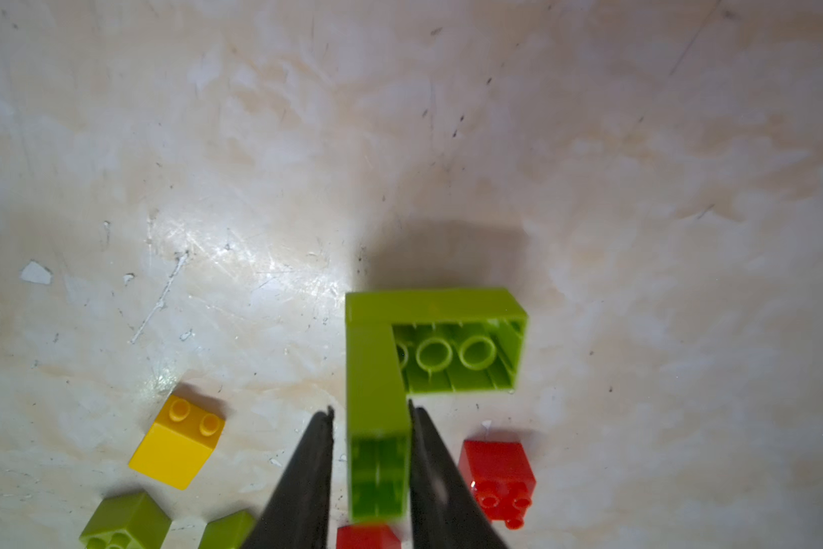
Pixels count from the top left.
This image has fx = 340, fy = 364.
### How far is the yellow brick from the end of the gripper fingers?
12.6 cm

